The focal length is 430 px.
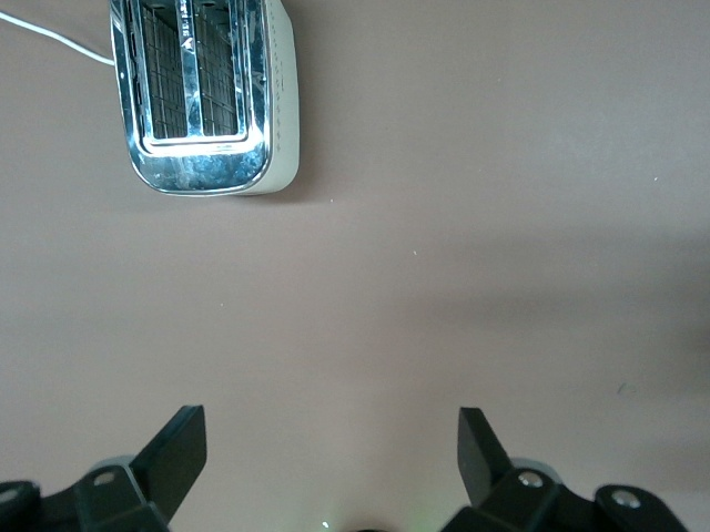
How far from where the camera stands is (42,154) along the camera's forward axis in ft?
2.019

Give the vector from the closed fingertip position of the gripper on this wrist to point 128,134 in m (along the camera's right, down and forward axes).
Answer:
(-0.225, -0.201, 0.272)

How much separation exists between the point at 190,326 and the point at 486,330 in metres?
0.442

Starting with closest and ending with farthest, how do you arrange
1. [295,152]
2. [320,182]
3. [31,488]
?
[31,488], [295,152], [320,182]

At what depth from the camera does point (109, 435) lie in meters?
0.684

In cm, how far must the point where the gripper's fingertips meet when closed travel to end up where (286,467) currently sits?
58.2

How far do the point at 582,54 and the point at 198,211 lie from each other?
22.37 inches

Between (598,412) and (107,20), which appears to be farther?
(598,412)

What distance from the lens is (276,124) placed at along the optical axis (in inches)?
17.76

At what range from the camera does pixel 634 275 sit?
0.607 metres

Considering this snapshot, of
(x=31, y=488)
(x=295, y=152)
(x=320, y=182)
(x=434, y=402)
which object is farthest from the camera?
(x=434, y=402)

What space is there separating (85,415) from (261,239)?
1.336 ft

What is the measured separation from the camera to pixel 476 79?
0.574m

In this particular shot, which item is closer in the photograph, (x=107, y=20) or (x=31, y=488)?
(x=31, y=488)

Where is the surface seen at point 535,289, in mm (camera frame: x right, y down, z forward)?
(254, 27, 617)

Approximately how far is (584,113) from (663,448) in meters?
0.514

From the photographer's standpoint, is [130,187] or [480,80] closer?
[480,80]

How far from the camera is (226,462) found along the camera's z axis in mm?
683

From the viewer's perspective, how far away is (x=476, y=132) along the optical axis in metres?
0.585

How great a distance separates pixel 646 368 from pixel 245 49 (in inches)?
26.75

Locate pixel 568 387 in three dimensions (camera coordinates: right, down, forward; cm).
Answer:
(31.4, 17.4, 63.8)

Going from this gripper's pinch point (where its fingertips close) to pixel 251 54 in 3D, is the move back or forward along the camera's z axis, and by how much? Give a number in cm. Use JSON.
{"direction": "forward", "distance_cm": 25.7}

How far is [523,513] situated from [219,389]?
2.090ft

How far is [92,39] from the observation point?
23.12 inches

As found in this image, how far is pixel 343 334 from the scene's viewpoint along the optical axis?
640 millimetres

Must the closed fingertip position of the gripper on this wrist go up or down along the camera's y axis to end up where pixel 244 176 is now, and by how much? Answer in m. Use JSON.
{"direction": "up", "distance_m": 0.159}

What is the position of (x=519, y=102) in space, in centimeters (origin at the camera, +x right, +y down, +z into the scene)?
(21.8, -22.7, 57.7)
